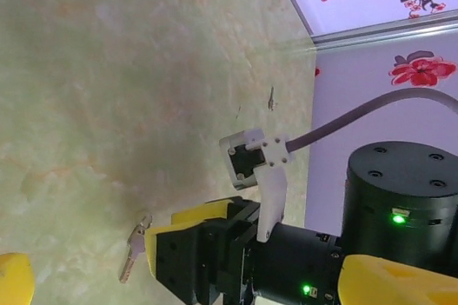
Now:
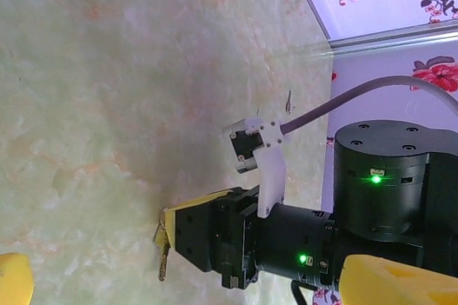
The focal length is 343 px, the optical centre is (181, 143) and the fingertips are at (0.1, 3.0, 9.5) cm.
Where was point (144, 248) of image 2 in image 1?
[122, 250]
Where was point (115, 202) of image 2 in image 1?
[89, 205]
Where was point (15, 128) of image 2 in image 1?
out of view
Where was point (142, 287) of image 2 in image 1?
[120, 290]
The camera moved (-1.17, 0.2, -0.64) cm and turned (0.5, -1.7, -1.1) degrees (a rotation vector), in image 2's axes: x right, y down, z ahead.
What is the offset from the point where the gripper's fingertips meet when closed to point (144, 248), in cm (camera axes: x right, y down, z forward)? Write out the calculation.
Same point in image 1: (122, 250)
Lens distortion: small
With the camera's turn undone = (122, 250) rotated by (-0.5, 1.7, 1.1) degrees = (130, 252)
Disparity in x = 130 − 144 = -14 px
Pixels from centre = 130 − 181 = -51 px
Depth = (focal length × move right − pixels from centre × move ahead) ÷ disparity = (343 × (-1.17) − (-51) × (-0.64)) ÷ (-14) = (-401.31 − 32.64) ÷ (-14) = -433.95 ÷ (-14) = 31.0 cm
Right of the camera = (x − centre x) × depth ÷ focal length = (144 − 181) × 31.0 ÷ 343 = -3.3 cm
Down from the camera = (y − centre y) × depth ÷ focal length = (248 − 143) × 31.0 ÷ 343 = 9.5 cm
Offset = (right, down, depth) − fingertips = (-3.3, 9.5, 31.0) − (0.1, 3.0, 9.5) = (-3.4, 6.5, 21.5) cm
Between the fingers? no
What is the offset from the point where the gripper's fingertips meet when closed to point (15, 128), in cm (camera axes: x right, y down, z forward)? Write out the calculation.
Same point in image 1: out of view, so can't triangulate
Depth by eye ≈ 22.0 cm
Right of the camera ≈ -10.8 cm
Down from the camera ≈ -1.0 cm
Offset = (right, down, depth) − fingertips = (-10.8, -1.0, 22.0) − (0.1, 3.0, 9.5) = (-10.9, -4.0, 12.5) cm
Between the fingers? no
